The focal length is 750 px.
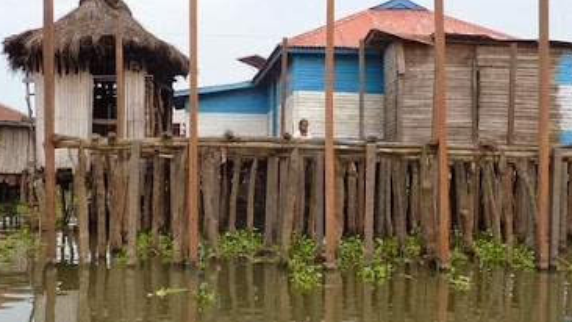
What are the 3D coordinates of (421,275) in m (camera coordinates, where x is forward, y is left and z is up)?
(10.46, -1.90, -1.61)

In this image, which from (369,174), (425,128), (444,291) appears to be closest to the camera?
(444,291)

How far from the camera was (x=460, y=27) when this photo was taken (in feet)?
66.6

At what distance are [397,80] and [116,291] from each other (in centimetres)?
935

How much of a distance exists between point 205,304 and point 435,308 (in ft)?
8.33

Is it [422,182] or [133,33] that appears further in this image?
[133,33]

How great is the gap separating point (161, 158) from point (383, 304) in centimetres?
591

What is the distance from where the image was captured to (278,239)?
13014 mm

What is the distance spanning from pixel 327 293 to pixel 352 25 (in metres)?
12.5

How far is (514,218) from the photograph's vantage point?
14850 millimetres

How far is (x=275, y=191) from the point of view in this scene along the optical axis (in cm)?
1217

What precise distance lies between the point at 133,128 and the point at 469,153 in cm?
911

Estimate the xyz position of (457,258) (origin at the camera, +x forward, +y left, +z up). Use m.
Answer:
(12.02, -2.75, -1.57)

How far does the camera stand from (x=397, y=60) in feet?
54.0

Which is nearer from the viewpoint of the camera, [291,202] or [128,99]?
[291,202]

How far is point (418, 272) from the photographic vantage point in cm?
1074

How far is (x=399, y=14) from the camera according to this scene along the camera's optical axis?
2181cm

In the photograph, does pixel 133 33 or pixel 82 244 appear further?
pixel 133 33

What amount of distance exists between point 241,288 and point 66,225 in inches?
442

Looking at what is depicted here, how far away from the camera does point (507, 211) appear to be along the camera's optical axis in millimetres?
11487

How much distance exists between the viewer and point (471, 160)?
40.1ft

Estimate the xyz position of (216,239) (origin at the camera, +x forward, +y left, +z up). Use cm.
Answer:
(1150, 107, -122)

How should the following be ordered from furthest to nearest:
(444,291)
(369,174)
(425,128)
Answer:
(425,128)
(369,174)
(444,291)
